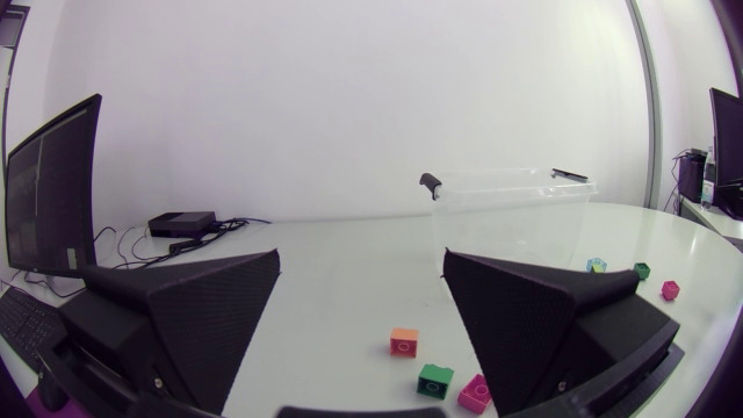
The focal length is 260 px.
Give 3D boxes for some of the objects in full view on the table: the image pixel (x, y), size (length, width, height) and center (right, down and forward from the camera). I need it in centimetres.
1. green toy block: [433, 381]; [3.0, 1.6, 3.3]; [6.5, 17.8, 22.0] cm
2. pink toy block: [403, 341]; [3.1, 1.3, 3.2]; [4.0, 16.2, 28.4] cm

